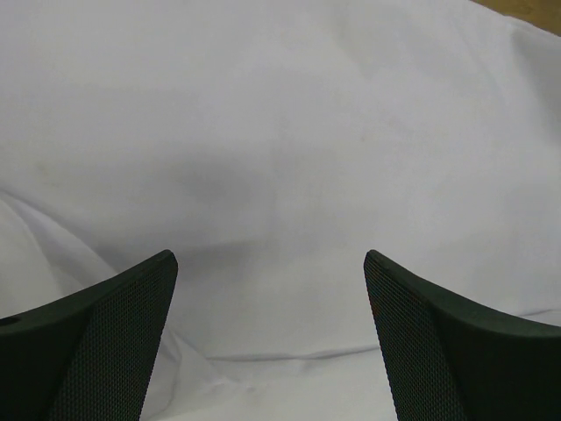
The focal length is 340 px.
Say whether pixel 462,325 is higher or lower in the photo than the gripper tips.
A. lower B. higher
A. lower
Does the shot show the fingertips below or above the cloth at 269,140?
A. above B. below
B. below
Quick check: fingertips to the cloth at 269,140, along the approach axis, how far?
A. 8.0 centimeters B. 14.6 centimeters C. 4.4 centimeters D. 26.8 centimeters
A. 8.0 centimeters
